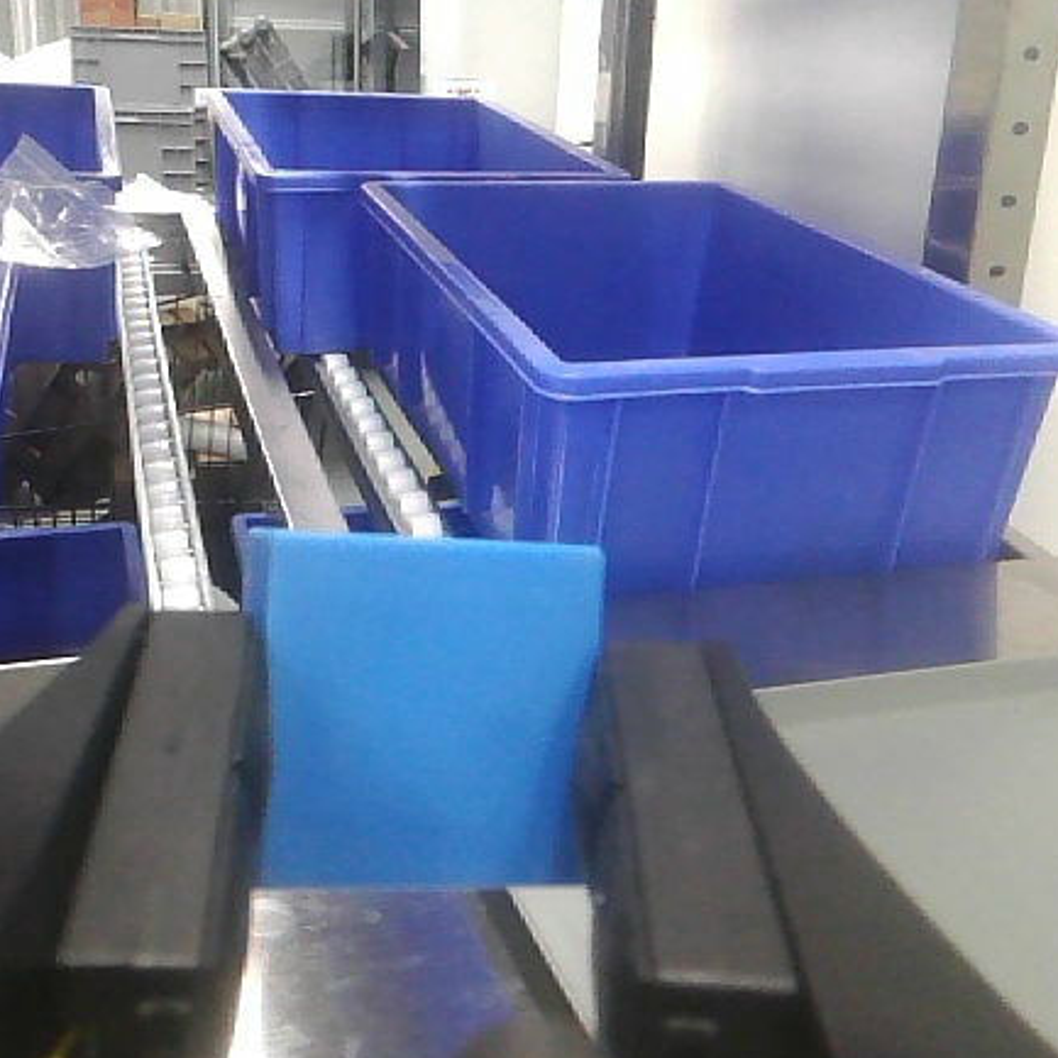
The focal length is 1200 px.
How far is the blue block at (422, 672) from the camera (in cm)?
12.0
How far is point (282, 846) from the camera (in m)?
0.12
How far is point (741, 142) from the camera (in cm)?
123.1
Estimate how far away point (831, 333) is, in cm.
91.9
